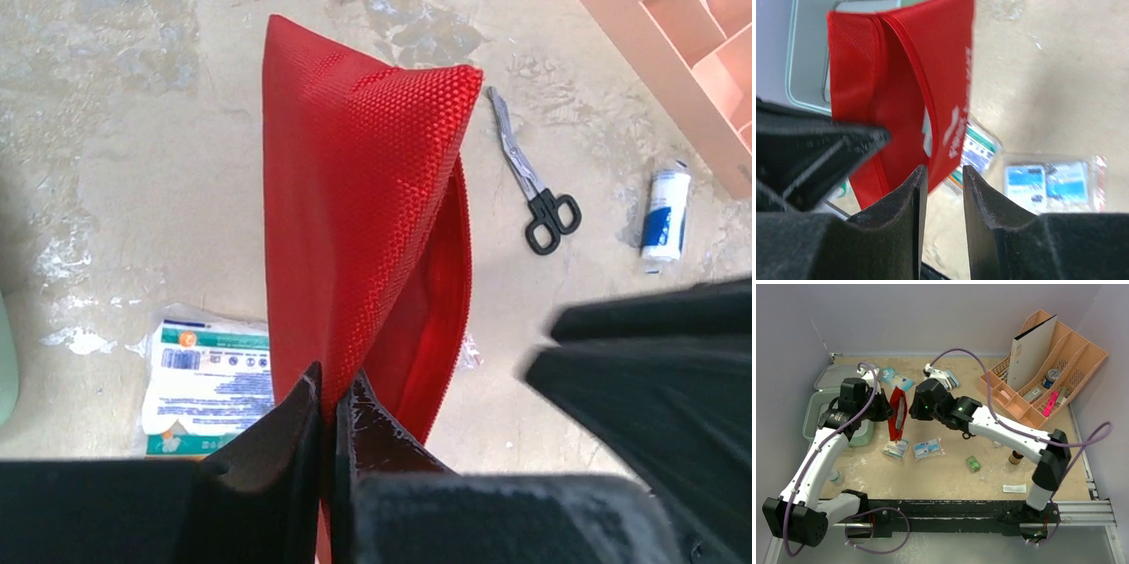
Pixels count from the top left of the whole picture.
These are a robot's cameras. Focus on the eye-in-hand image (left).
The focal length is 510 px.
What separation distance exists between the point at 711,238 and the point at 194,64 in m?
0.517

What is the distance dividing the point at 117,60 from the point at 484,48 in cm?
27.7

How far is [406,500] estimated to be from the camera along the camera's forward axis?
0.033m

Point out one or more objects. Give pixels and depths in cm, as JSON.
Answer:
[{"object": "red pouch", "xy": [364, 200], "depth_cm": 10.0}]

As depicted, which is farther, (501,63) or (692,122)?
(692,122)

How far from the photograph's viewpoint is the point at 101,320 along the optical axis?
1.002ft

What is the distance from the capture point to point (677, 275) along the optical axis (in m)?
0.506

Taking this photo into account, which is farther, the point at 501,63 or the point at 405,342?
the point at 501,63

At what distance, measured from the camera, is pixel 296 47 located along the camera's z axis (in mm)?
138

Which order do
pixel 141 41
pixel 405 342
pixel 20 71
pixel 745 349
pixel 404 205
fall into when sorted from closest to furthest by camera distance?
pixel 404 205 → pixel 745 349 → pixel 405 342 → pixel 20 71 → pixel 141 41

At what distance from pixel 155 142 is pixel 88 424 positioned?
0.592 ft

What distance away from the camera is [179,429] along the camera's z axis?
31.5 centimetres

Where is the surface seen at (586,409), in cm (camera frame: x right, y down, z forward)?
(5.7, 3.5, 13.8)

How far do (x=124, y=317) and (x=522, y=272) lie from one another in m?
0.307

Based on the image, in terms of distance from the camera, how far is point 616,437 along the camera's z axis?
0.443 feet

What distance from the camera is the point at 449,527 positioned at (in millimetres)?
32

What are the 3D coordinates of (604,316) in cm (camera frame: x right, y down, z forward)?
(7.0, 1.1, 15.6)

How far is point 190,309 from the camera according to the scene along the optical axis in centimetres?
32.5
